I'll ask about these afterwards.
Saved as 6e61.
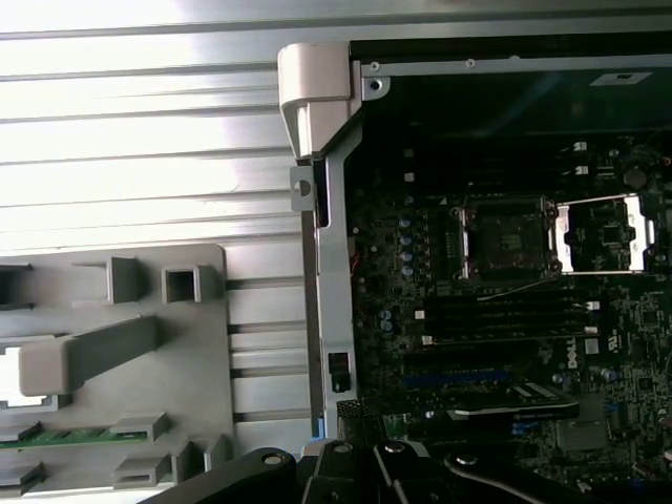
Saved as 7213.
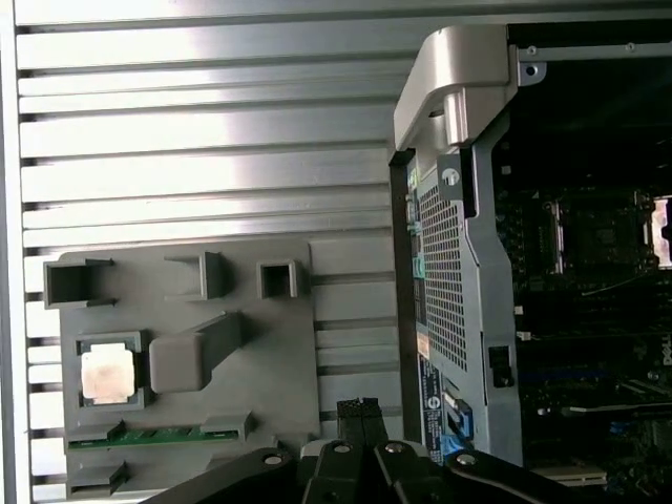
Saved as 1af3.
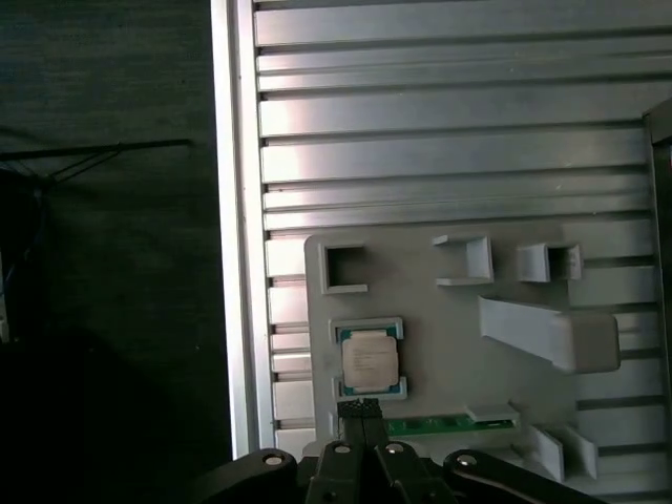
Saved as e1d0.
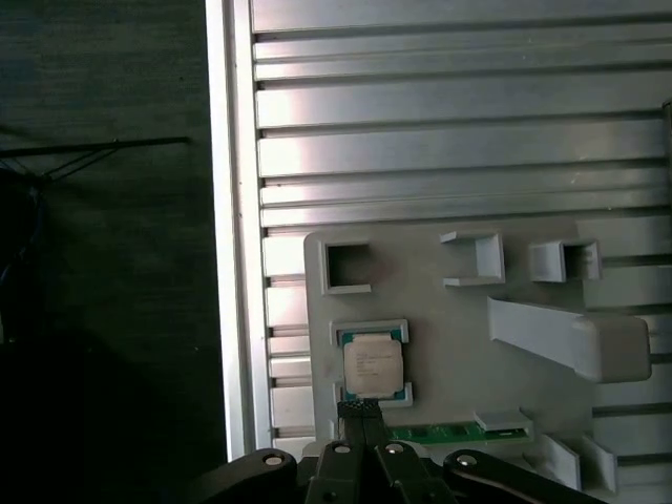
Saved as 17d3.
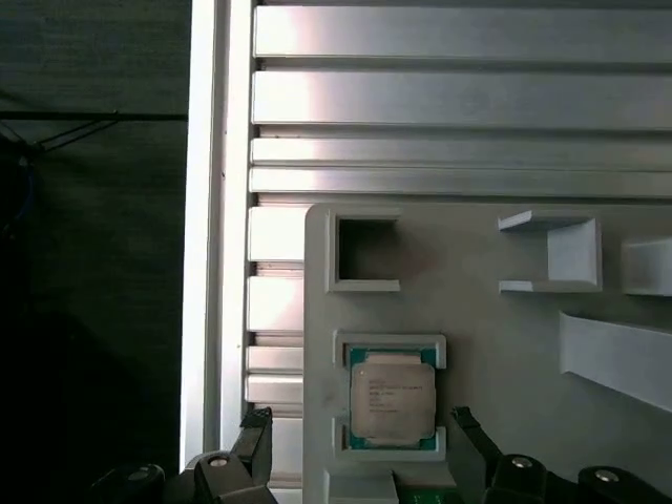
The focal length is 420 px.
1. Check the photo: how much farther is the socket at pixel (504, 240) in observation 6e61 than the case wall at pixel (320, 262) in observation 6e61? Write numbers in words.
Fifteen centimetres
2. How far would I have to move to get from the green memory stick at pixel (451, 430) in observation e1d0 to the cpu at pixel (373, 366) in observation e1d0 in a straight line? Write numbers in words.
Eight centimetres
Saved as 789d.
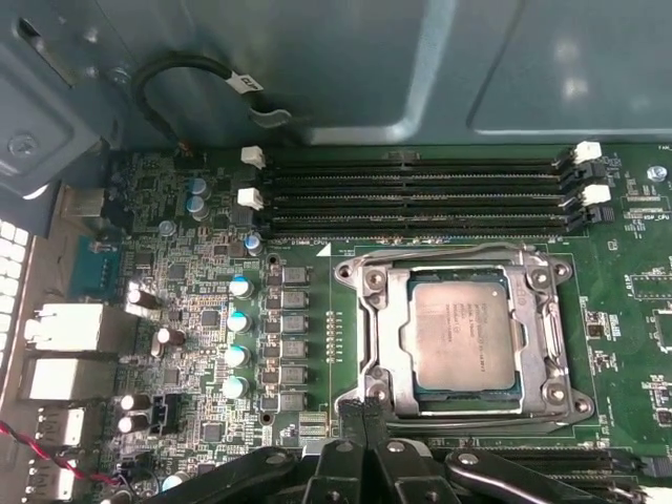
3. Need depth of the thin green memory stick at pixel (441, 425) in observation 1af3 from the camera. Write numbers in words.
Thirty-three centimetres
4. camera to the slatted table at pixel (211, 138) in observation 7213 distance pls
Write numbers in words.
Thirty-seven centimetres
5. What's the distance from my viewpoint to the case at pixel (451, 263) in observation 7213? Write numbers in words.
Twenty-four centimetres
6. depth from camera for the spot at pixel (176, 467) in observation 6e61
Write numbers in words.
Thirty-three centimetres
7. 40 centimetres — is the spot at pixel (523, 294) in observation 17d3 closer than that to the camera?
Yes
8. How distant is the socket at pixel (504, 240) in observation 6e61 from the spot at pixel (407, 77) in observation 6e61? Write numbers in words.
Twenty centimetres
